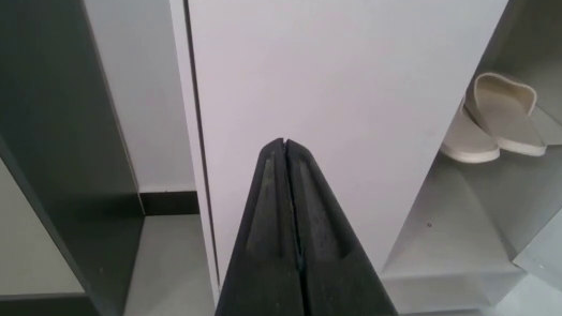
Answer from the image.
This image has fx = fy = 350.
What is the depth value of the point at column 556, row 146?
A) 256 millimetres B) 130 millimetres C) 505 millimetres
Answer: C
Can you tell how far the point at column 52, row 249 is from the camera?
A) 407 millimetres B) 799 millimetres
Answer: A
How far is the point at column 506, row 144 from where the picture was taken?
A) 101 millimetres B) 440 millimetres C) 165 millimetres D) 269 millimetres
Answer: B
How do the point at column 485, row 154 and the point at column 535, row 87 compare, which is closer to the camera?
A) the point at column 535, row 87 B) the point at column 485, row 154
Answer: B
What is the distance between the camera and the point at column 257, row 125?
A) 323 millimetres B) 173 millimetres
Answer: A
